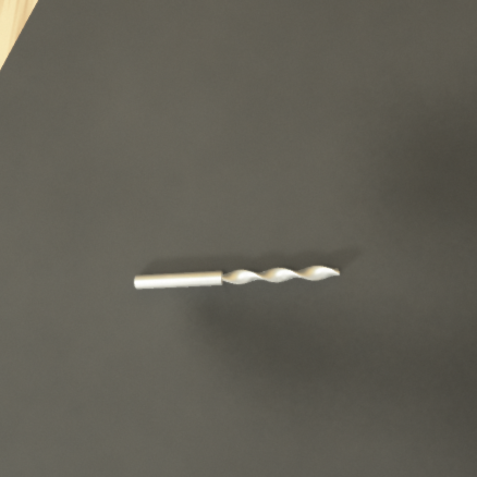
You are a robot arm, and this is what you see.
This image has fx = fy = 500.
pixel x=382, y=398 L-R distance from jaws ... 0.068 metres right.
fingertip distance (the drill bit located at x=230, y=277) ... 0.104 metres.
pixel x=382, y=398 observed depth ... 0.200 metres.
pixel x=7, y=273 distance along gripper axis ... 0.123 metres.
